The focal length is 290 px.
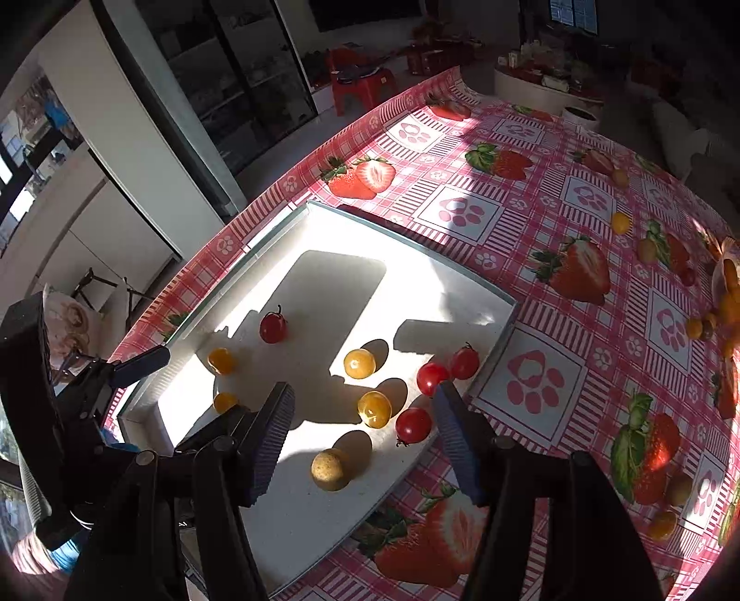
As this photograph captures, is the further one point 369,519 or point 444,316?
point 444,316

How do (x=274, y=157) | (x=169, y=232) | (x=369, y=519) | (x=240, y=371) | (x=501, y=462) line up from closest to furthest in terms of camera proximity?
(x=501, y=462) → (x=369, y=519) → (x=240, y=371) → (x=169, y=232) → (x=274, y=157)

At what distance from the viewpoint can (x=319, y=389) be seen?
195mm

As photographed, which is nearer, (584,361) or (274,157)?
(584,361)

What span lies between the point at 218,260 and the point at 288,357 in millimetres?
124

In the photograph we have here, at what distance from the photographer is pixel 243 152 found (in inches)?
57.34

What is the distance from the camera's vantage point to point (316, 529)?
0.15m

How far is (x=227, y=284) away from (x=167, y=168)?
3.728 feet

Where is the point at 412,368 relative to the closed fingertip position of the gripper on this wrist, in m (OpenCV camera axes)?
(0.033, -0.001, 0.060)

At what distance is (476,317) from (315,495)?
0.550 ft

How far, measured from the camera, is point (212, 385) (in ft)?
0.70

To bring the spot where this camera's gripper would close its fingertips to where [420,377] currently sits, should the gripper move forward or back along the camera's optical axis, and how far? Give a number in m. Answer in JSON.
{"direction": "forward", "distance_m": 0.046}

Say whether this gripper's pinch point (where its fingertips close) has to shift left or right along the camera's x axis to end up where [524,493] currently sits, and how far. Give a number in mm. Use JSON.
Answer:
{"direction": "right", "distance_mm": 40}

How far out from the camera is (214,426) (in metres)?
0.13

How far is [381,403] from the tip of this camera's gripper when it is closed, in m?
0.04

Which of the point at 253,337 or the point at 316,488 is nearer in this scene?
the point at 316,488

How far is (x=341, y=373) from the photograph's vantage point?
19.8 centimetres

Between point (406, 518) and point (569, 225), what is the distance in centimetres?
29.4

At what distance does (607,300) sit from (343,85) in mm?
2037

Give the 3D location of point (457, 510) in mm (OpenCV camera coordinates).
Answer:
(59, 121, 140)

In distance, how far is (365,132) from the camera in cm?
30.4

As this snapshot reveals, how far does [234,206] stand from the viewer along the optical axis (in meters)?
1.25

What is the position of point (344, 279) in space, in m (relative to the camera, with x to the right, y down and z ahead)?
(-0.015, -0.030, 0.235)

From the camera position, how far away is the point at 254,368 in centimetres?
21.2

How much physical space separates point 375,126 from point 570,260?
0.28m

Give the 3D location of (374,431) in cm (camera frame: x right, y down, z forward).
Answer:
(0.8, 7.5, 17.3)

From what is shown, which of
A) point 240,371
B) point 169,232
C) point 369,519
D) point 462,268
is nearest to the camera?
point 369,519
